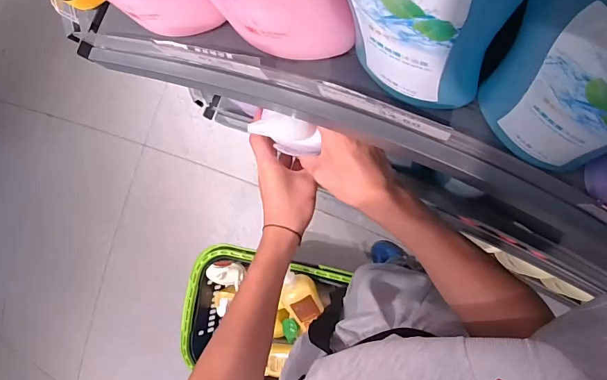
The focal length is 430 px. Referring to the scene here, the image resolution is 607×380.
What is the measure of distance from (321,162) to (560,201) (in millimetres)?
236

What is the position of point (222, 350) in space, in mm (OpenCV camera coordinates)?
(-75, 151, 379)

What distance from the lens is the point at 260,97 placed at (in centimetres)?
35.5

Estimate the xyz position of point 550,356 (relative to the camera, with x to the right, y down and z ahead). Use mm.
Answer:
(148, 87, 204)

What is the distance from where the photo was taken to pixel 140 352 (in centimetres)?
151.2

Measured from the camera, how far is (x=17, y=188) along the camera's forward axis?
69.84 inches

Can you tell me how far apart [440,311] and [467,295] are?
91 millimetres

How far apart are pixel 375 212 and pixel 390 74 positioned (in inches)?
6.49

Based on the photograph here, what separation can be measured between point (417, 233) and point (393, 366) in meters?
0.137

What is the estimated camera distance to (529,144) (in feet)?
0.864

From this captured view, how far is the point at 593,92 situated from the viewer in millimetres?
158

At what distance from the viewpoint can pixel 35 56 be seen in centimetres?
177.2

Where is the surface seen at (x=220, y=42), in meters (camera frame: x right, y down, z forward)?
(-0.069, -0.134, 0.362)

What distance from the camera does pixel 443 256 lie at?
1.268ft

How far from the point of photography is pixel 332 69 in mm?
339

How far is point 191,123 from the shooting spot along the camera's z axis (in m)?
1.587
